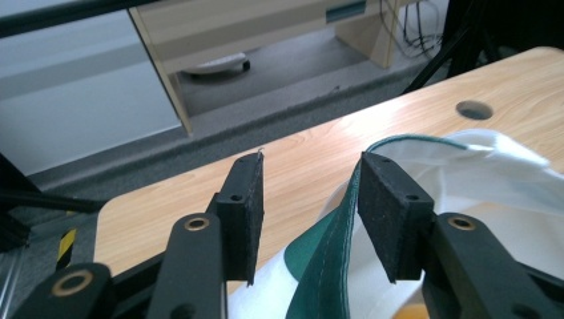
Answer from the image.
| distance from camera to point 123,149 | 1.36 meters |
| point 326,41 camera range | 1.99 meters |
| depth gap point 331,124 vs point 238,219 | 0.38 meters |
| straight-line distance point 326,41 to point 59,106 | 1.59 meters |
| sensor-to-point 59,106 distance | 1.15 meters |
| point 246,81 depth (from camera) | 1.74 meters |
